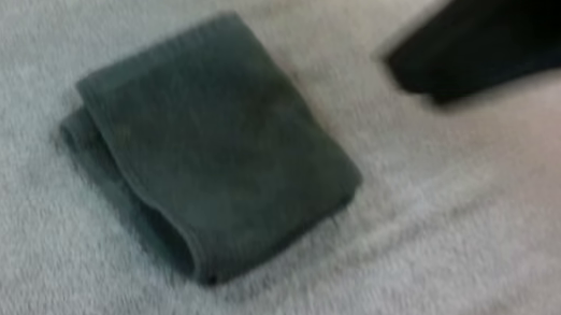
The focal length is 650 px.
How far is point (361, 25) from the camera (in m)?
0.521
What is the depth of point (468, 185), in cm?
48.0
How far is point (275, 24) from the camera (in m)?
0.486
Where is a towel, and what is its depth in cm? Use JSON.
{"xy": [203, 145], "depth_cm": 40.0}
